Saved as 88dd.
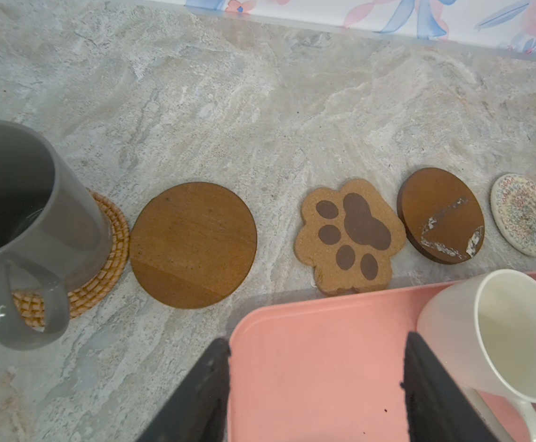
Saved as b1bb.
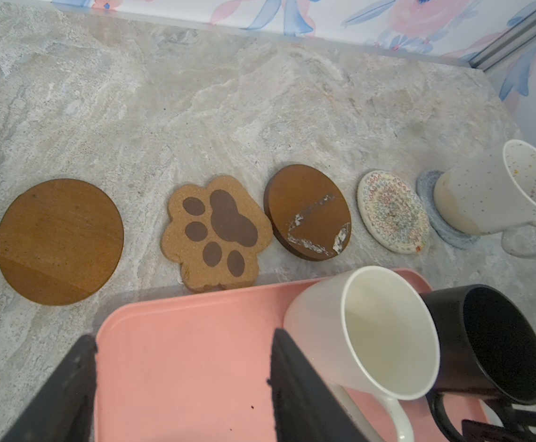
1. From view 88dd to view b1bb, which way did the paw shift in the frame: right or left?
Left
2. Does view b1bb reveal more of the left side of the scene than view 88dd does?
No
